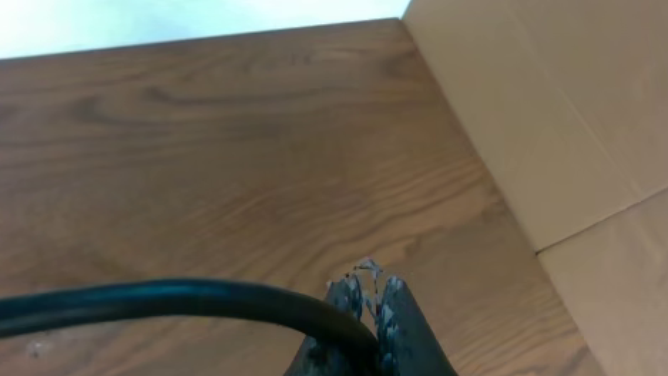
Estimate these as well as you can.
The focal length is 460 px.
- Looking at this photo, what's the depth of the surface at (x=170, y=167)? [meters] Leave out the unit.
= 0.509
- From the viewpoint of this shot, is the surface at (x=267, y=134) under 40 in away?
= Yes
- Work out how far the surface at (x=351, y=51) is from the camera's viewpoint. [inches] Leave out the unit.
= 25.9
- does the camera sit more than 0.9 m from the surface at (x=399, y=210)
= No
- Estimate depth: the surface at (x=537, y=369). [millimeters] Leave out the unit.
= 527
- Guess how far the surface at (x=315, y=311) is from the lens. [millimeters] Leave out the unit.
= 72
